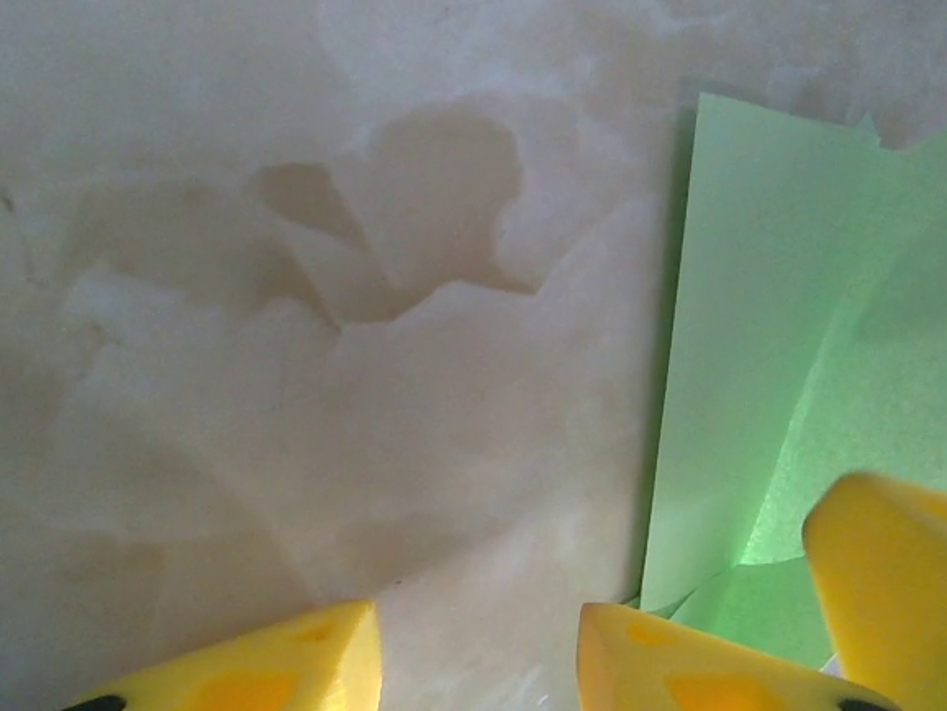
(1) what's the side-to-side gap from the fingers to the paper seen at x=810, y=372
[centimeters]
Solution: 8.9 cm to the right
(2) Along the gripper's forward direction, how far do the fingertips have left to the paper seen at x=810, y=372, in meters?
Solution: 0.089 m
